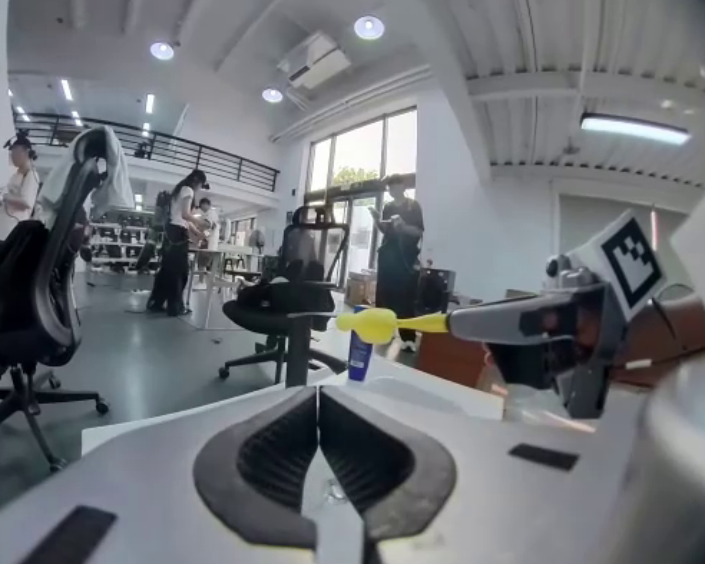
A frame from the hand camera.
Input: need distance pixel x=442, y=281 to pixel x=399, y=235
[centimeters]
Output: ~117.1cm
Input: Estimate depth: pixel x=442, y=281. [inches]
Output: ~114.7in
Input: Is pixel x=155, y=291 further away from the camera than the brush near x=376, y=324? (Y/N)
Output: Y
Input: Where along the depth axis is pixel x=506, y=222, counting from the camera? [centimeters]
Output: ~297.4cm
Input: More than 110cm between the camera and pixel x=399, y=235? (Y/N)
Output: Y
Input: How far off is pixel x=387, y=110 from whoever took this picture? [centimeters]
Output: ~408.0cm
